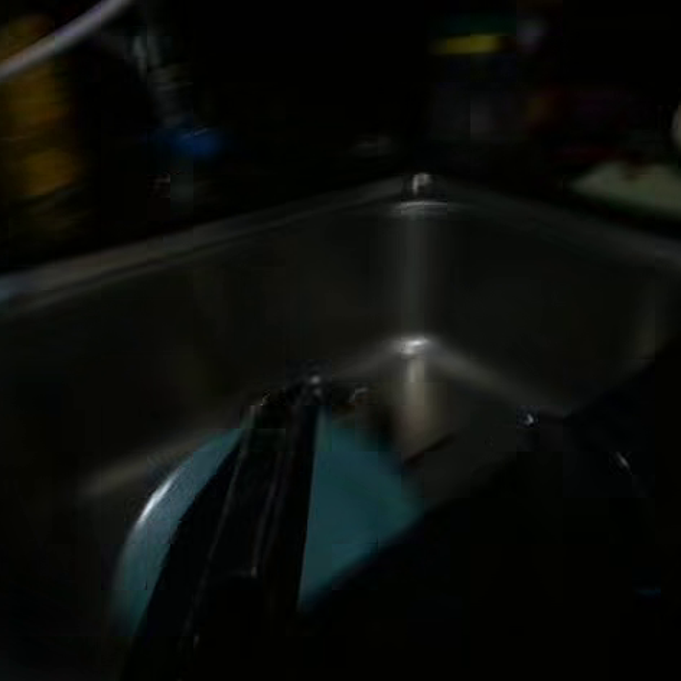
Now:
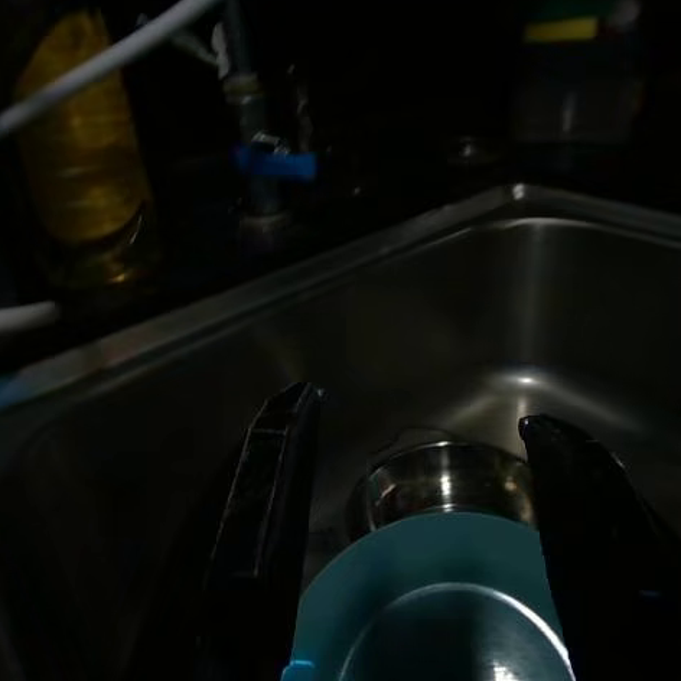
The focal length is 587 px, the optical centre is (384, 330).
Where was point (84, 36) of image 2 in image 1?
[21, 35]
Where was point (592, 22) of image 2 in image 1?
[494, 38]
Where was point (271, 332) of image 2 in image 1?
[172, 277]
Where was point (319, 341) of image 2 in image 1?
[216, 289]
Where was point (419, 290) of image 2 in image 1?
[312, 256]
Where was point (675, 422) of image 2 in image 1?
[532, 380]
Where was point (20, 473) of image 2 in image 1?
out of view
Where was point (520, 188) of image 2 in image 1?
[419, 178]
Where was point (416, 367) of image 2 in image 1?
[311, 322]
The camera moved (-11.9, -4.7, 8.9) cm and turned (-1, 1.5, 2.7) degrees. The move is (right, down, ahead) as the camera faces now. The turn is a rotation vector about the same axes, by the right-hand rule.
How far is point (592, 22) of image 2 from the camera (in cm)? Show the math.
Same point in image 1: (494, 38)
Lens distortion: small
Corrected for the turn = (494, 38) rotated by (1, -1.5, -2.7) degrees = (465, 22)
Shift in x = 465 − 592 = -127 px
Pixels from centre = 465 − 384 = 81 px
Depth = (focal length × move right − pixels from centre × move ahead) / shift = (587 × (-11.9) − 81 × 8.9) / (-127) = (-6985.3 − 720.9) / (-127) = -7706.2 / (-127) = 60.7 cm
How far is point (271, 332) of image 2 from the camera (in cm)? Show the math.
Same point in image 1: (172, 277)
Lens distortion: small
Corrected for the turn = (172, 277) rotated by (1, -1.5, -2.7) degrees = (152, 277)
Shift in x = 152 − 271 = -119 px
Pixels from centre = 152 − 384 = -232 px
Depth = (focal length × move right − pixels from centre × move ahead) / shift = (587 × (-11.9) − (-232) × 8.9) / (-119) = (-6985.3 − (-2064.8)) / (-119) = -4920.5 / (-119) = 41.3 cm
